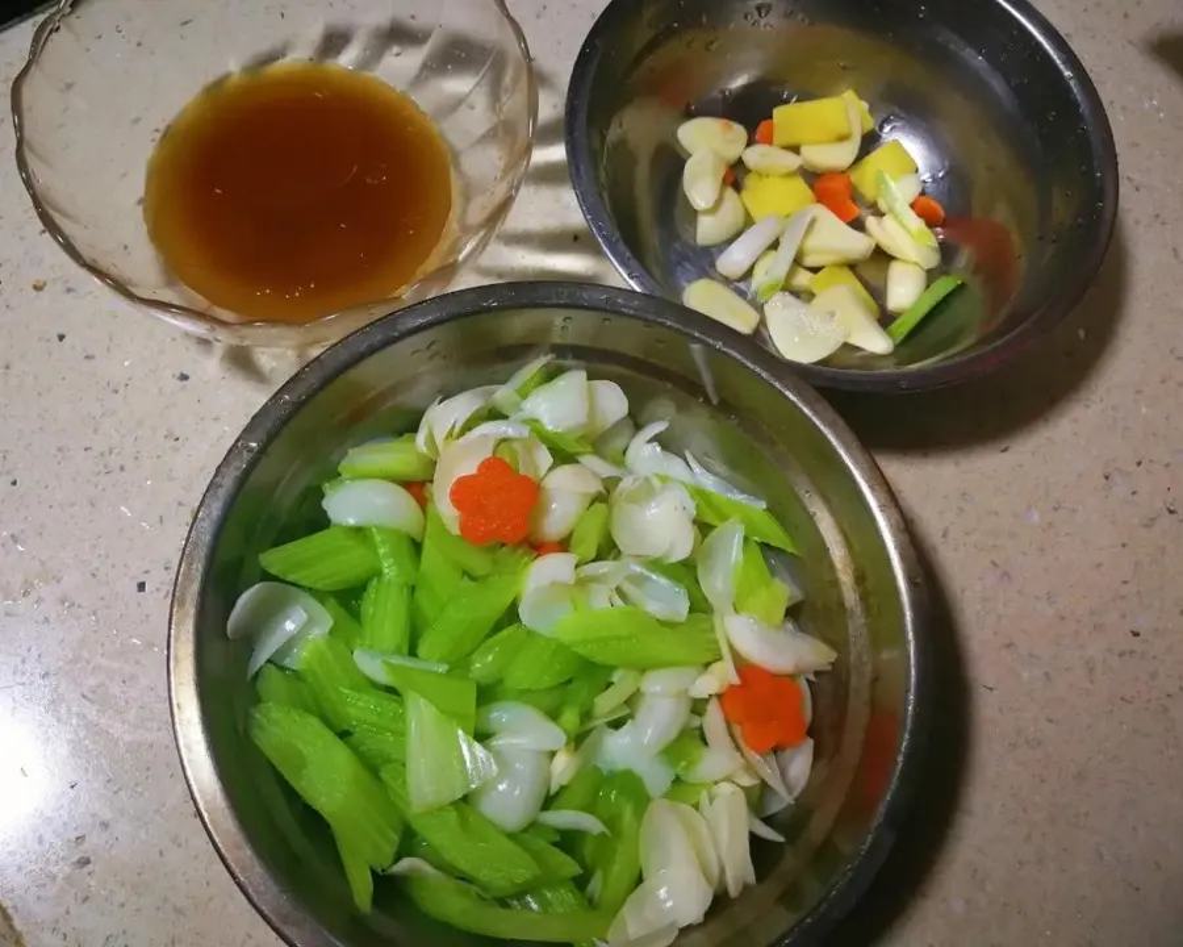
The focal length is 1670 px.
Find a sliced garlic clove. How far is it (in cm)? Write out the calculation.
Location: (720, 305)
Opposite edges: (686, 287), (759, 324)
Size in the image = √((759 − 686)² + (324 − 287)²) = 82 px
True size ≈ 2.5 cm
Depth = focal length × true size / size in the image = 1670 × 2.5 / 82 = 50.9 cm
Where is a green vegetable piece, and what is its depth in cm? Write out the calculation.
Location: (331, 791)
Opposite edges: (268, 704), (387, 864)
Size in the image = √((387 − 268)² + (864 − 704)²) = 199 px
True size ≈ 5.1 cm
Depth = focal length × true size / size in the image = 1670 × 5.1 / 199 = 42.8 cm
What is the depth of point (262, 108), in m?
0.520
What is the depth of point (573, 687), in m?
0.445
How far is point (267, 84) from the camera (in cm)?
52.4
